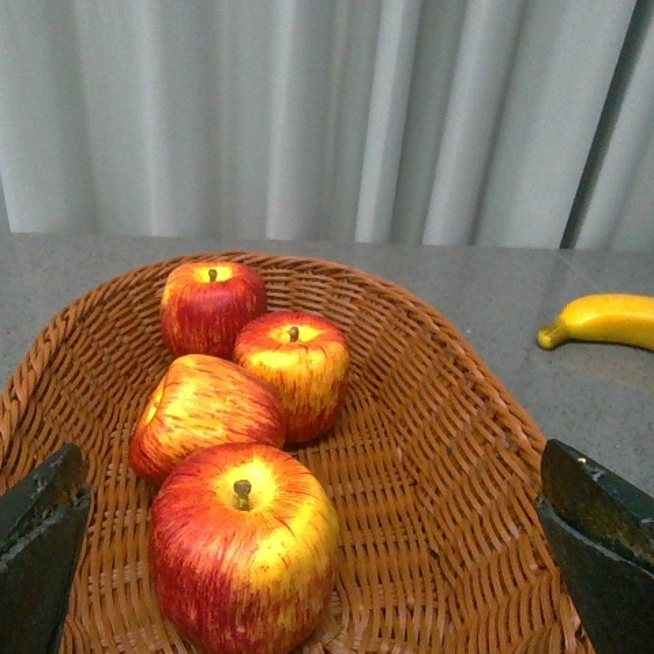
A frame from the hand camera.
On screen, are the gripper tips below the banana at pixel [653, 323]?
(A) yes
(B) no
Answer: A
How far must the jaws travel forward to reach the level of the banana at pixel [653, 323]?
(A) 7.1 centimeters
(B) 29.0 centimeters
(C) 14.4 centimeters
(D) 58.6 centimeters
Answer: B
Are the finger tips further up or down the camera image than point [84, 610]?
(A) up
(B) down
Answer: A
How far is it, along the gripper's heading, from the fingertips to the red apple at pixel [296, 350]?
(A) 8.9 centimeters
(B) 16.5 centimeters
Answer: B
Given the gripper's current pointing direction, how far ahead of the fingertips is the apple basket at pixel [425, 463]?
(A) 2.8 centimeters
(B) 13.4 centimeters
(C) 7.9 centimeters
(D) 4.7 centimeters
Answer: B
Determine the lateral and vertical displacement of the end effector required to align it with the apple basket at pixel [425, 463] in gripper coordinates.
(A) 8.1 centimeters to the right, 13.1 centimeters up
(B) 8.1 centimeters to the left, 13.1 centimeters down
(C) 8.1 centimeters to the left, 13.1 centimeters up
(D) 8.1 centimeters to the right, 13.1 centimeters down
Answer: D
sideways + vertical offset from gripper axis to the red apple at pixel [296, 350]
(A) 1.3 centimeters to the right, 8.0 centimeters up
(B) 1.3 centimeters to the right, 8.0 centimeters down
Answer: B
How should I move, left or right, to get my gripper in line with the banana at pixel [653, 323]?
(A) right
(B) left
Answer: A
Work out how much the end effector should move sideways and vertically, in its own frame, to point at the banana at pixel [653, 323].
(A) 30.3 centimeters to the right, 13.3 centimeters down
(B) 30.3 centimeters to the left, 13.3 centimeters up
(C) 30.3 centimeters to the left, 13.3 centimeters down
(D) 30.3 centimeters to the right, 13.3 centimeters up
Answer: A
